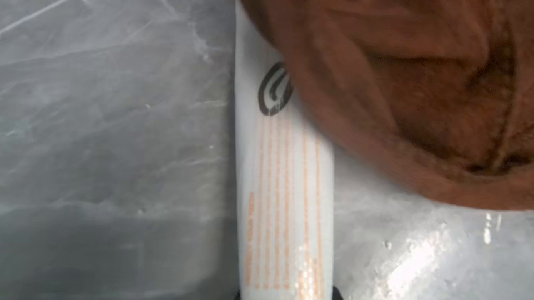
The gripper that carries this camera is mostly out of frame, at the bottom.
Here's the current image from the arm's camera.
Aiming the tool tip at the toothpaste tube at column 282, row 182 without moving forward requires 0.2 inches to the left and 1.6 inches up.
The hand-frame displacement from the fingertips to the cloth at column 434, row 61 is 2.2 inches to the right, 2.9 inches up and 1.7 inches forward.
